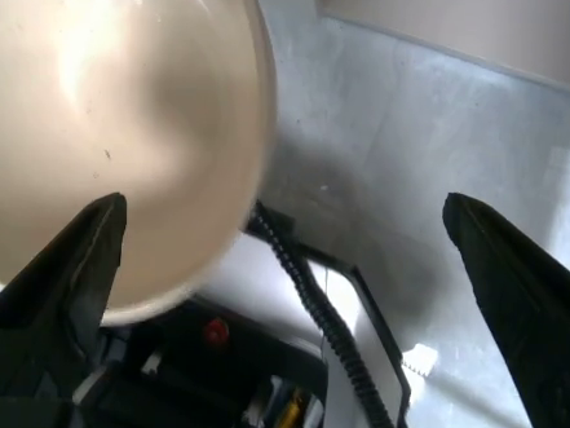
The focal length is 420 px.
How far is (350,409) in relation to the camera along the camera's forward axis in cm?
45.9

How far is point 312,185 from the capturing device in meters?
0.68

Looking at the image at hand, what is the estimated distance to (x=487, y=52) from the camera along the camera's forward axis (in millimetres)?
501

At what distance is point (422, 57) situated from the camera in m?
0.63

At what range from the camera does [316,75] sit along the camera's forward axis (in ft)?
2.15

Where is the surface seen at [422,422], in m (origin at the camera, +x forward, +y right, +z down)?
(0.685, 0.216, 0.330)

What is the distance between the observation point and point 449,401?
0.67 meters

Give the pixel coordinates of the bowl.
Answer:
(66, 136)

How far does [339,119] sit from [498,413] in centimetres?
50.9

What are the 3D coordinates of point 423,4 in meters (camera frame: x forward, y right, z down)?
(0.501, 0.160, -0.244)

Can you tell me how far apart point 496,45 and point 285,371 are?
447 millimetres

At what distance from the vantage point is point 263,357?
0.49m

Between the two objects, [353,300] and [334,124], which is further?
[334,124]

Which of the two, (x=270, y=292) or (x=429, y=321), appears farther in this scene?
(x=429, y=321)

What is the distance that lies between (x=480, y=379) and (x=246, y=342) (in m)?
0.39

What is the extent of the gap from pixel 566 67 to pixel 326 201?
344 mm

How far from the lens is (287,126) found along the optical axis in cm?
67.4
